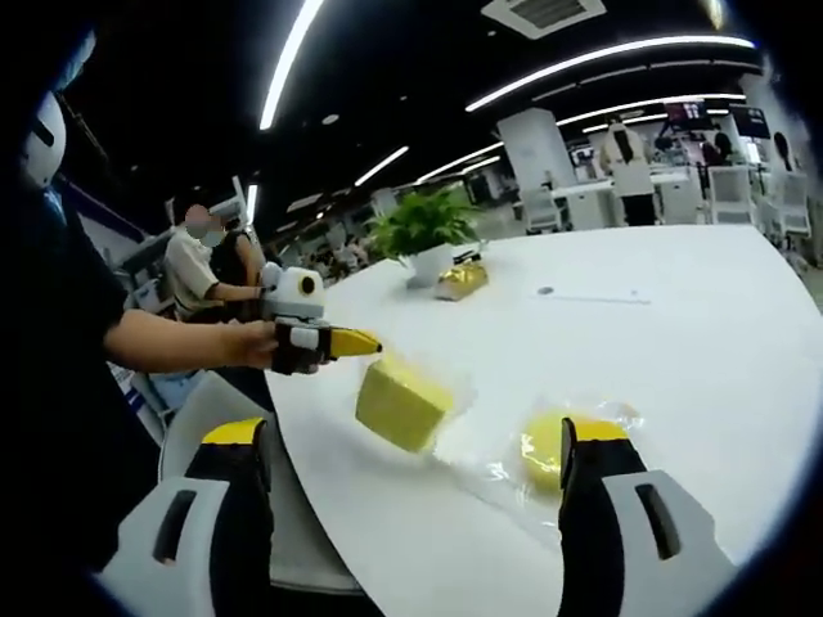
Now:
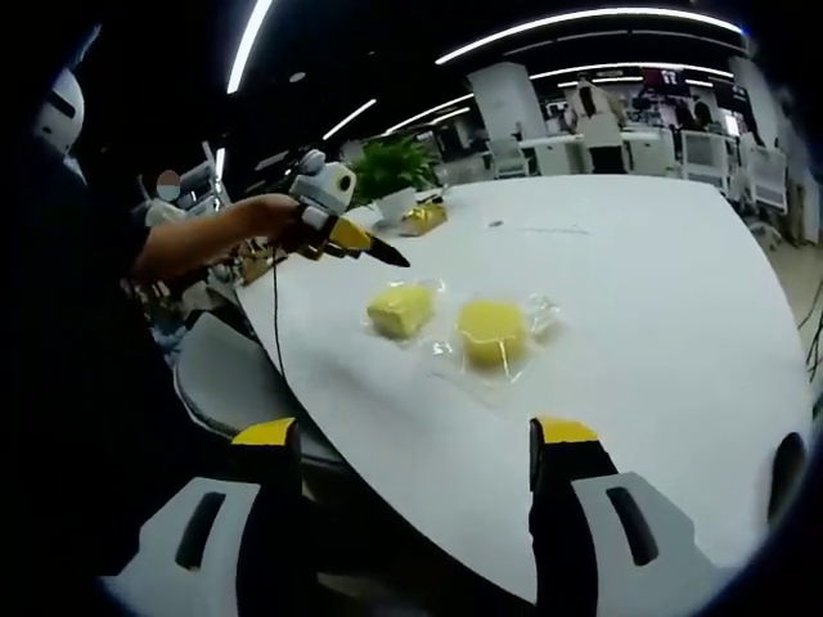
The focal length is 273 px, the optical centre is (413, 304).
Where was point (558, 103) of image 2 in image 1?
[584, 149]
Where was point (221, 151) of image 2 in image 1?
[254, 186]
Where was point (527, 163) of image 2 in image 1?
[559, 214]
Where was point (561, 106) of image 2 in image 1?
[587, 152]
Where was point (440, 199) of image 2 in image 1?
[478, 257]
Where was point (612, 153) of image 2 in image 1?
[645, 201]
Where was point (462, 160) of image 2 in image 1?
[492, 210]
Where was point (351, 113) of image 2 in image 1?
[383, 160]
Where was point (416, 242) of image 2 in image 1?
[455, 309]
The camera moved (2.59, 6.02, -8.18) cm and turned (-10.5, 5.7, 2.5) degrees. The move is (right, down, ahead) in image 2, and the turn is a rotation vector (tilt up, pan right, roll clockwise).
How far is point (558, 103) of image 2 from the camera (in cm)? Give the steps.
Same point in image 1: (584, 149)
Lens distortion: too large to triangulate
Estimated depth ≈ 382.1 cm
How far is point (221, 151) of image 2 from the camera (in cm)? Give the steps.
Same point in image 1: (254, 186)
Lens distortion: too large to triangulate
Estimated depth ≈ 318.6 cm
